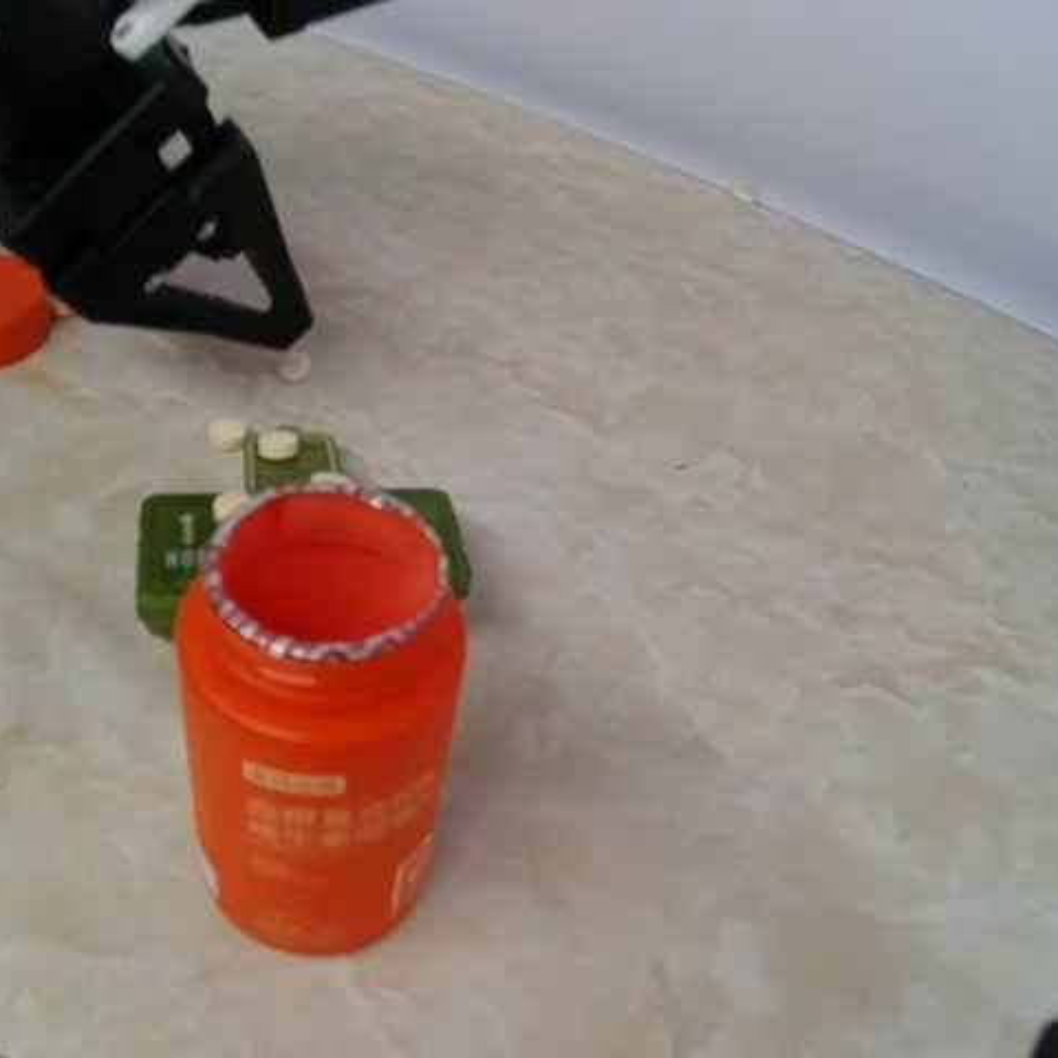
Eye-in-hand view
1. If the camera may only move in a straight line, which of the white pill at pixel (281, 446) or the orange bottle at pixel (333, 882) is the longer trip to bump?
The white pill
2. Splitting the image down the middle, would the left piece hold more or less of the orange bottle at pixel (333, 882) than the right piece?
More
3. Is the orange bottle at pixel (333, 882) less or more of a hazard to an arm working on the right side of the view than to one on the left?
Less
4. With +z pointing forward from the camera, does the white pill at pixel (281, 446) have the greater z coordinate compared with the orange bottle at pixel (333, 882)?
Yes
